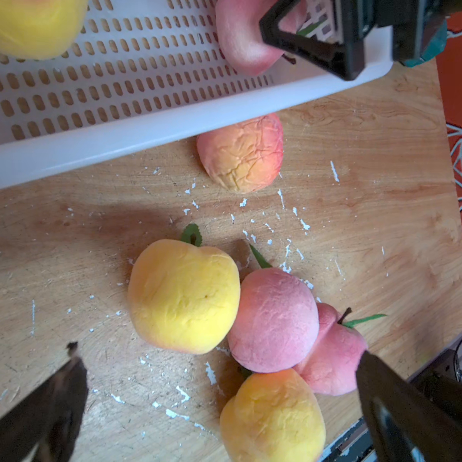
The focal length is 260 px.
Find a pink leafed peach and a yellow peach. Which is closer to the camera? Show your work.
Pink leafed peach: pixel (240, 151), depth ≈ 19.6 cm
Yellow peach: pixel (184, 283), depth ≈ 15.5 cm
Depths: 15.5 < 19.6
Answer: yellow peach
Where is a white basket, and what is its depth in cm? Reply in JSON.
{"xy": [153, 90], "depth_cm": 22.2}
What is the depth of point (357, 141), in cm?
37.1
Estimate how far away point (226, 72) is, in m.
0.261
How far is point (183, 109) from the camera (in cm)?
12.3
